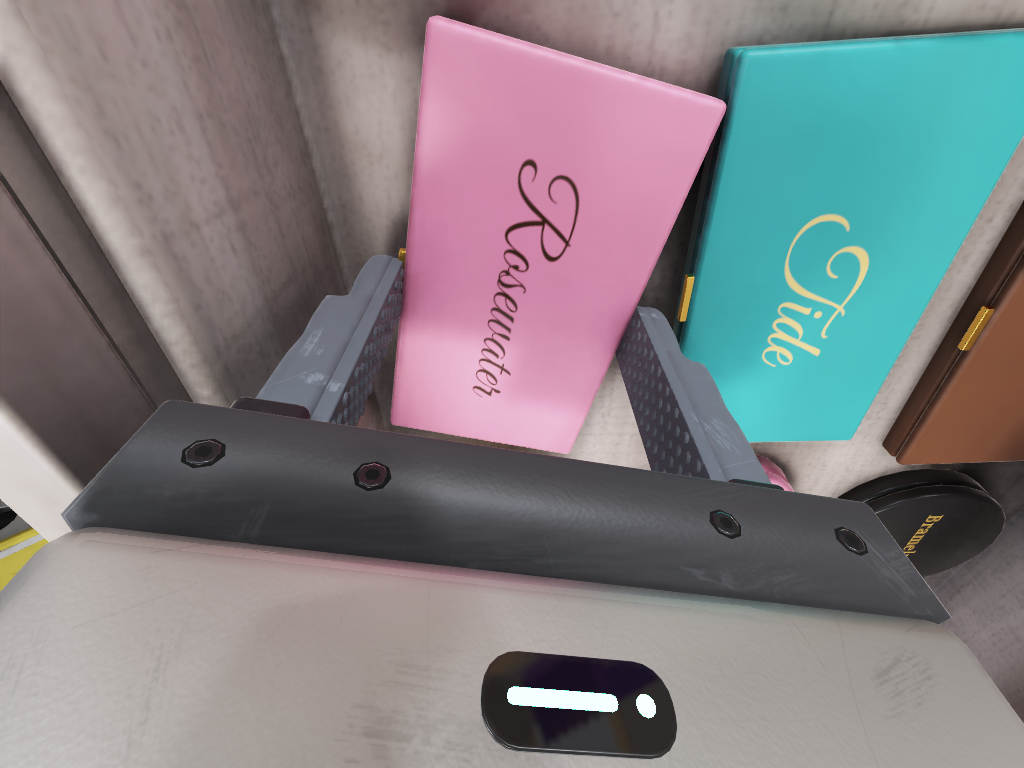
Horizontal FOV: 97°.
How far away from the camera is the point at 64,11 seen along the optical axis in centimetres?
6.2

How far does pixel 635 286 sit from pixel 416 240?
0.068m

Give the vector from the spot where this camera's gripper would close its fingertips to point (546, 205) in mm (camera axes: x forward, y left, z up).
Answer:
(-25, -8, 25)

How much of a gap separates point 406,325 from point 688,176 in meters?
0.094

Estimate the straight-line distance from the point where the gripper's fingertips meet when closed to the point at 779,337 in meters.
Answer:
0.088

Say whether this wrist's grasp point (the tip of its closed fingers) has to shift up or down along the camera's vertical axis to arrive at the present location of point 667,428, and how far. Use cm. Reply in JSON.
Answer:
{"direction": "down", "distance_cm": 3.6}

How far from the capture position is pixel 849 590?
61mm

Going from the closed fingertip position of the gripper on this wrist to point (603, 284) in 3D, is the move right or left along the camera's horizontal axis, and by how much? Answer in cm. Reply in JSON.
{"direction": "right", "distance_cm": 2.7}

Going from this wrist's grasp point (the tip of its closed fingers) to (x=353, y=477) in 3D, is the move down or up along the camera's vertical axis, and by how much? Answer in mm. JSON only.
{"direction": "down", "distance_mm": 37}

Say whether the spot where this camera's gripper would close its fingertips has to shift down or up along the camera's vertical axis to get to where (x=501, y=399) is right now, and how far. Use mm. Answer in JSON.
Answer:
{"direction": "down", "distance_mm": 31}

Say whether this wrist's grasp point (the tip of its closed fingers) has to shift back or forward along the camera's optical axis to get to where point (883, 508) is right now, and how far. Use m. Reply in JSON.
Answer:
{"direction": "forward", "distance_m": 0.050}

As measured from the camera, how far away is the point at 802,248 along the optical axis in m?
0.133

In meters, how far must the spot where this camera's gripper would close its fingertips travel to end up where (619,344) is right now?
0.038

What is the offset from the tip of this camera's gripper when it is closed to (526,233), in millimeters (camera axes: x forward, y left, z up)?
(-20, -3, 19)

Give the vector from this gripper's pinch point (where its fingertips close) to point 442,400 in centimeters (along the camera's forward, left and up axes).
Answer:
(2.0, 2.8, -3.1)

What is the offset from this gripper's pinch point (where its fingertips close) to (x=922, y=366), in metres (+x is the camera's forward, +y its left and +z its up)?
(0.022, -0.154, -0.018)

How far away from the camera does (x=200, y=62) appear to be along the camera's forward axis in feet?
0.290

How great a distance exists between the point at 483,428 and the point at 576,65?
12.1cm

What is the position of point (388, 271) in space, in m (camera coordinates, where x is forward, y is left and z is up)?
(0.131, 0.036, 0.033)

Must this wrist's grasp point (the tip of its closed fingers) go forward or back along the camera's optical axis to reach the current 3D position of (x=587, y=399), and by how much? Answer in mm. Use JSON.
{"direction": "forward", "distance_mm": 19}
